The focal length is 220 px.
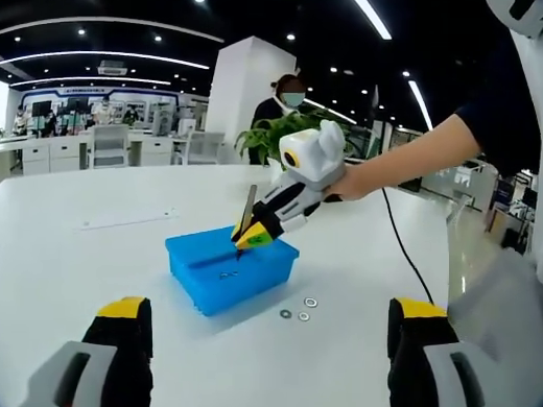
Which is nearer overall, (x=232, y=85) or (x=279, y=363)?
(x=279, y=363)

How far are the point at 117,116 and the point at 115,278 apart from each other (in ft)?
19.926

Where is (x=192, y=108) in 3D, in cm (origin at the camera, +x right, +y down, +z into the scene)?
(-214.2, -260.4, 534.3)

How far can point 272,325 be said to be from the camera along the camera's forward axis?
24.0cm

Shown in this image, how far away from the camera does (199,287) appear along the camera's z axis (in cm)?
21.8

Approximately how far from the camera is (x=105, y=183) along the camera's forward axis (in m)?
0.609

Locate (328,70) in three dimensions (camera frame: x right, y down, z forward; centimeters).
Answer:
(119.3, -276.6, 388.4)

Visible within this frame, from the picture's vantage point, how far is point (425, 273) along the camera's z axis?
0.391 meters

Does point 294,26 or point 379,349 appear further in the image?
point 294,26

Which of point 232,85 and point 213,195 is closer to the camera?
point 213,195

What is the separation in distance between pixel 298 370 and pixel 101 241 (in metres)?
0.377

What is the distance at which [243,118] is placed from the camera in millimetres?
3232

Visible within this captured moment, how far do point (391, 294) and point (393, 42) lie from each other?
12.108 ft

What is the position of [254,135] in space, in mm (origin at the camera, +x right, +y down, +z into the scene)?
(-61, -244, 761)

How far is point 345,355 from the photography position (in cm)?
20.1

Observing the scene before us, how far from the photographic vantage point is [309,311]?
0.272m

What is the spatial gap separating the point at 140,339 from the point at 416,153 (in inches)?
13.37

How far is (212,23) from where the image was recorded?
8.808 feet

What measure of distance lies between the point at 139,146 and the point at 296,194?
2.655 m

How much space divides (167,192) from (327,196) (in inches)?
20.42

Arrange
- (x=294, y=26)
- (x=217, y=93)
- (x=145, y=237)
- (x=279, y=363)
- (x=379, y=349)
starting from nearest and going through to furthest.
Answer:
1. (x=279, y=363)
2. (x=379, y=349)
3. (x=145, y=237)
4. (x=294, y=26)
5. (x=217, y=93)

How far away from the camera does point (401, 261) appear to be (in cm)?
43.8

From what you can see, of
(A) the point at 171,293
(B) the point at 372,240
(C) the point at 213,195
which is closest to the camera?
(A) the point at 171,293
